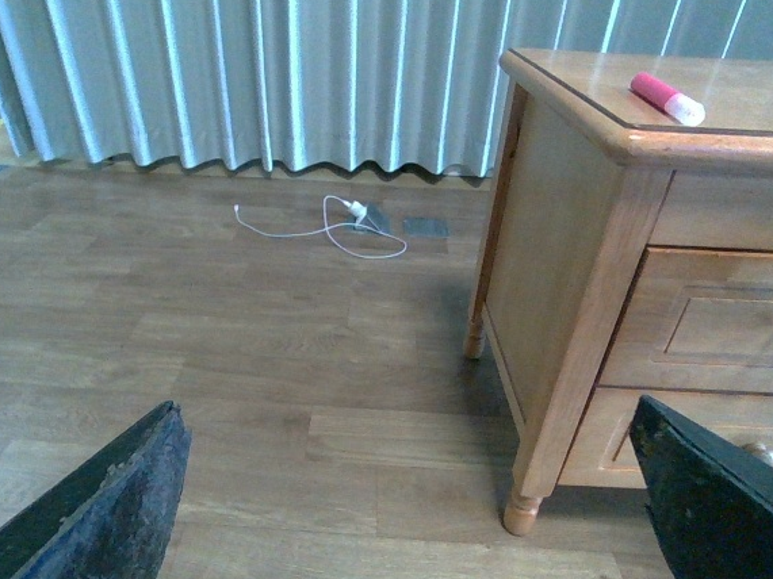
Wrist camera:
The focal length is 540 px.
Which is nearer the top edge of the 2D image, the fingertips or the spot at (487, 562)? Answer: the fingertips
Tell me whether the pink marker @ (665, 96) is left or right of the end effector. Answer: right
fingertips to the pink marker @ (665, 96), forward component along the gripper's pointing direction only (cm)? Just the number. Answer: 36.9
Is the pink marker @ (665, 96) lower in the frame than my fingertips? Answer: no
